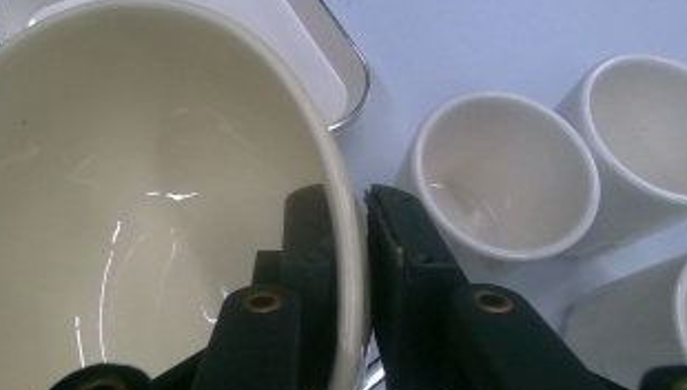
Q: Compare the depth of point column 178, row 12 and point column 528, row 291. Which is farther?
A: point column 528, row 291
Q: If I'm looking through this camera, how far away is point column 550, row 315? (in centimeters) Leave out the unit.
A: 21.6
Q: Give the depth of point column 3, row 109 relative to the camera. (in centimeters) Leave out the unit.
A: 9.1
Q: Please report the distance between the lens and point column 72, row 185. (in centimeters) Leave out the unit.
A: 11.5
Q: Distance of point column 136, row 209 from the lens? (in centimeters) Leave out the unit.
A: 12.9
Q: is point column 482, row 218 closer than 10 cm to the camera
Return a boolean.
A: false
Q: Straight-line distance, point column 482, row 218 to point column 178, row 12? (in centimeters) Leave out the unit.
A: 17.0
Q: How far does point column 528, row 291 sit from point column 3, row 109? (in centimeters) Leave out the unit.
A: 20.6
